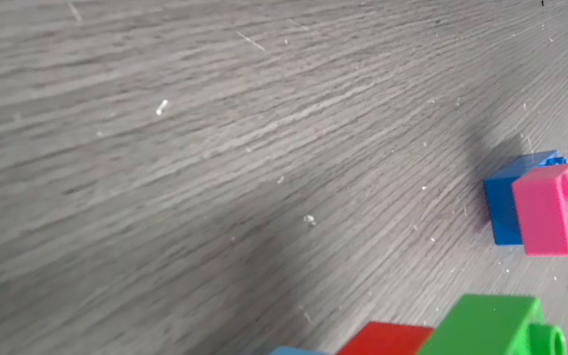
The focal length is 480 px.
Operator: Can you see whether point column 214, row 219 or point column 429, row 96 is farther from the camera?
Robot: Point column 429, row 96.
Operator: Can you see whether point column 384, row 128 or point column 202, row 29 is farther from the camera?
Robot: Point column 384, row 128.
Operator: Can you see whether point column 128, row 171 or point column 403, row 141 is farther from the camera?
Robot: Point column 403, row 141.
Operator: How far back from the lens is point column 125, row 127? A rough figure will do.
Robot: ~100 mm.
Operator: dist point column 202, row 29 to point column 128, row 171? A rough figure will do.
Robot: ~38 mm.
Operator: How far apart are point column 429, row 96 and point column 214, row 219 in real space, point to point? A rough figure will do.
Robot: ~117 mm.
